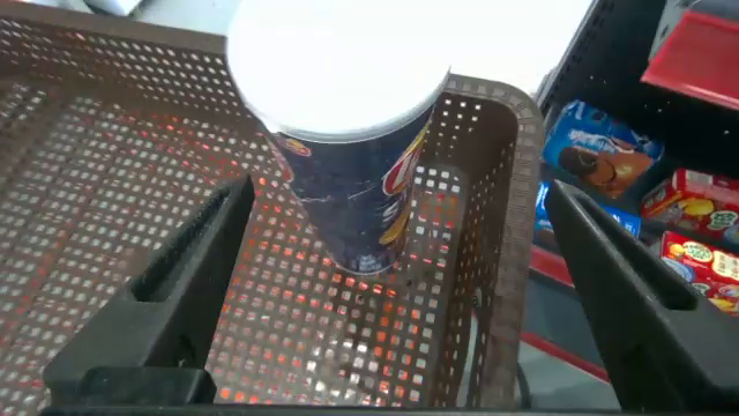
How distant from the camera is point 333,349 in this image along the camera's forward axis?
27.6 centimetres

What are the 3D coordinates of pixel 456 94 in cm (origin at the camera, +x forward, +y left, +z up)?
(26.7, -6.2, 8.4)

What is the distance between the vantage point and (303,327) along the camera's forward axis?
0.283 meters

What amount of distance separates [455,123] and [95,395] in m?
0.271

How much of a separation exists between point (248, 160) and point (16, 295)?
21.5 centimetres

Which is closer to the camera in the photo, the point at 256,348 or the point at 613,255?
the point at 613,255

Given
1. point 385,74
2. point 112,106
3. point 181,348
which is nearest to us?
point 181,348

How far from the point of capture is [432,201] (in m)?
0.315

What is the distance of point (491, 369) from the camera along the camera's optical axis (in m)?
0.198

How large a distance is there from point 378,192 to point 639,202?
0.612 m

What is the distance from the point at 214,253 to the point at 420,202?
23.4 centimetres

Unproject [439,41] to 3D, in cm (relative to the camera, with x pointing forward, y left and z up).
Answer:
(11.3, -2.1, 5.2)

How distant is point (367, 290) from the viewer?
11.40 inches

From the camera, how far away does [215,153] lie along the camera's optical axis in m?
0.344

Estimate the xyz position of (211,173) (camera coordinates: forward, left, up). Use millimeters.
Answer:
(336, 140, 35)

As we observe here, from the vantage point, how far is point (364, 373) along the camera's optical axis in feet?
0.881

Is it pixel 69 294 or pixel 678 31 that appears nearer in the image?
pixel 678 31

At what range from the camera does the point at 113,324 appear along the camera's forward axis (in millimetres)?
73

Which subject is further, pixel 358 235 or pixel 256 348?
pixel 256 348

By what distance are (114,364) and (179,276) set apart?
1.00 inches

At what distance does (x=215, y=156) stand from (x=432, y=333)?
0.242 m

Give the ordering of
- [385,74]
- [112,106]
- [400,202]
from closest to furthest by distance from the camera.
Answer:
[385,74] < [400,202] < [112,106]

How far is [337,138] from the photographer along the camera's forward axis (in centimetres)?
10.9
